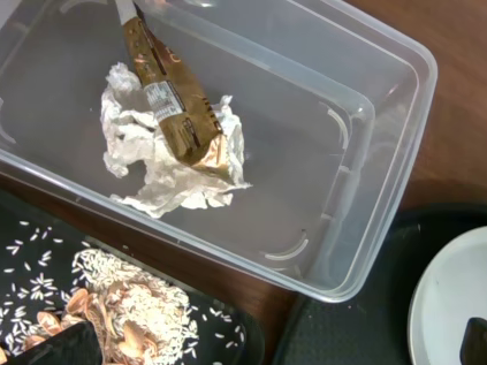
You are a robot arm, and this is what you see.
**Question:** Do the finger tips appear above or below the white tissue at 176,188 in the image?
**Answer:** In the image, the finger tips are below the white tissue at 176,188.

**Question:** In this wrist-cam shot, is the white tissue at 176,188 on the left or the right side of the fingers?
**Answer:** Easy: left.

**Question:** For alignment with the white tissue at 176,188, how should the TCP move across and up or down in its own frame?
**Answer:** It's 0.075 meters left and 0.031 meters down in the gripper's frame.

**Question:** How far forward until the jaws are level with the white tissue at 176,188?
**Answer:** Still 0.171 meters.

